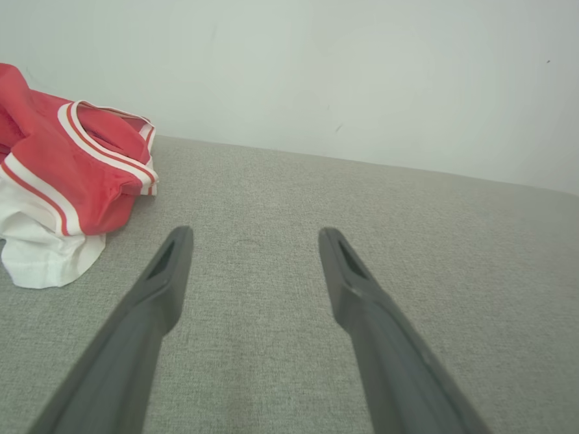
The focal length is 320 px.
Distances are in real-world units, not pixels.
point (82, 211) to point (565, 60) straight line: 89.7 cm
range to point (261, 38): 55.6 cm
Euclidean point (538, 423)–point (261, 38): 60.5 cm
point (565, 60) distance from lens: 68.0 cm
